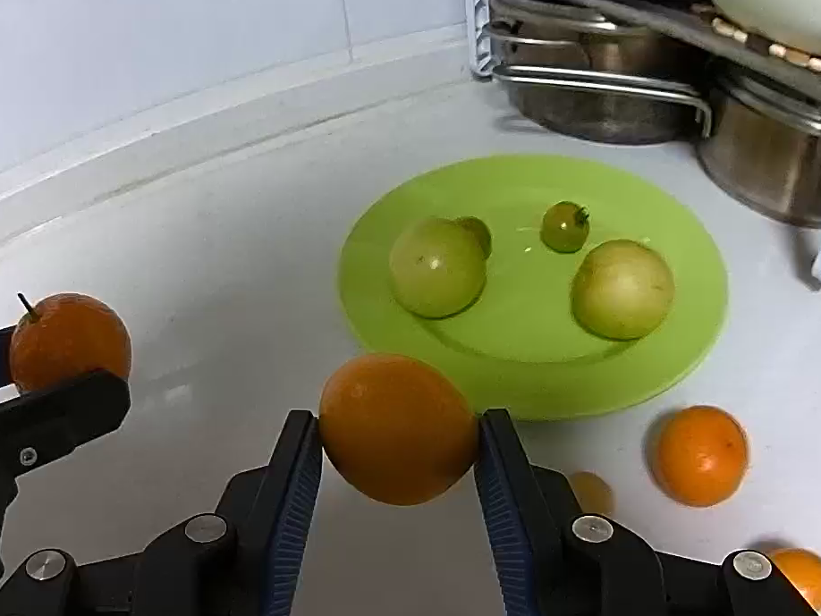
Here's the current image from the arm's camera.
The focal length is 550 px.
What is the distance between the camera and the counter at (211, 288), in inches? Answer in JSON.
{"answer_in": 13.4}
Do you know how wide the smooth orange is, in inches? Answer in JSON.
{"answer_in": 1.4}
What depth does the camera see the smooth orange at, in inches? Answer in JSON.
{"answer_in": 4.2}
